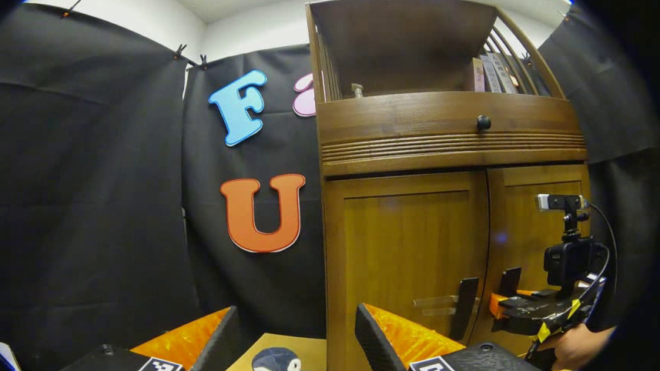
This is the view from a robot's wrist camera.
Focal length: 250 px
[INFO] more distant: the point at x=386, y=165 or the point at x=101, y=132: the point at x=101, y=132
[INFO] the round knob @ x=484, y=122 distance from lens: 33.0 cm
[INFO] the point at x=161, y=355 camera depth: 6.1 cm
